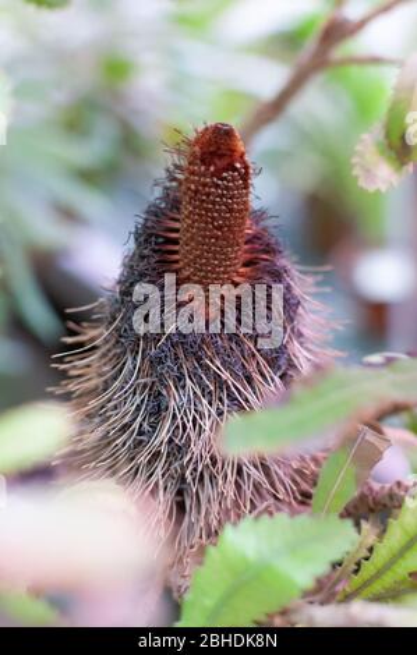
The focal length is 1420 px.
(1) At what distance from the camera does the banksia flower cone near [191, 370] appear in millimeters? Number only.
Solution: 435
(2) Not the length, the width: how wide is the banksia flower cone near [191, 370] in millimeters? Number only.
Solution: 75
(3) Along whichever side is longest, how long is the banksia flower cone near [191, 370] in millimeters? Number only.
Solution: 141
(4) Please compute the straight-line distance between the green leaf near [262, 567] and the banksia flower cone near [191, 370]. I need it in millimeters. Number only.
Solution: 104
(5) Estimate the distance between the camera and the green leaf near [262, 567]. I need it in millimeters. Number only.
Solution: 343
